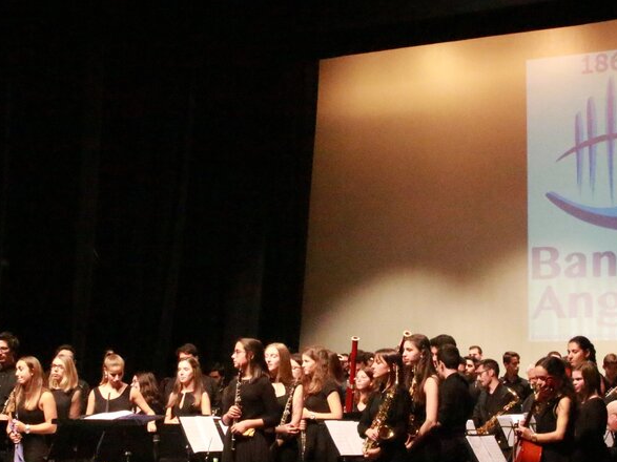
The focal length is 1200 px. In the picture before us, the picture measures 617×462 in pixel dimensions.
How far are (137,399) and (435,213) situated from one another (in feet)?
19.4

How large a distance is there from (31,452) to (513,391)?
15.5 ft

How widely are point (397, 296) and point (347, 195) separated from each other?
1507mm

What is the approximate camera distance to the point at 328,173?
15.8 m

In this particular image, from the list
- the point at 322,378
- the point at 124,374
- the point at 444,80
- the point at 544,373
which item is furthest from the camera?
the point at 444,80

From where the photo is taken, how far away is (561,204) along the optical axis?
45.7 feet

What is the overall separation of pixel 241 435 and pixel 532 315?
6.47 meters

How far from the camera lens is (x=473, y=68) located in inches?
588

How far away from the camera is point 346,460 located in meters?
9.37

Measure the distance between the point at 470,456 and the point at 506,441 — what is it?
107 centimetres

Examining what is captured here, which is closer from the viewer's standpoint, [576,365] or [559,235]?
[576,365]

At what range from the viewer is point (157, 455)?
31.0 ft

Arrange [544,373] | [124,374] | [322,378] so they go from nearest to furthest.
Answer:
[544,373]
[322,378]
[124,374]

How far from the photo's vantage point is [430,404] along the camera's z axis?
7827 mm

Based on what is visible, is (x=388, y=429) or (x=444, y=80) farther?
(x=444, y=80)

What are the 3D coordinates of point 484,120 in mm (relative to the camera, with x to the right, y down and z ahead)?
(2138, -1349, 14740)

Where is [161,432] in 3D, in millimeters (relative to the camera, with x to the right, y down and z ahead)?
(-1144, 1565, 9261)

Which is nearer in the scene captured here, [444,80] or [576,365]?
[576,365]

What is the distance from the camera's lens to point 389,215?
15281mm

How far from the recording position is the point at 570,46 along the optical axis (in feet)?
46.5

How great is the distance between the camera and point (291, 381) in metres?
9.00

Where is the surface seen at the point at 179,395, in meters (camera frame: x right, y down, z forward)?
(-1.03, 1.31, 9.49)

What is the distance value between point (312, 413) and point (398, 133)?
272 inches
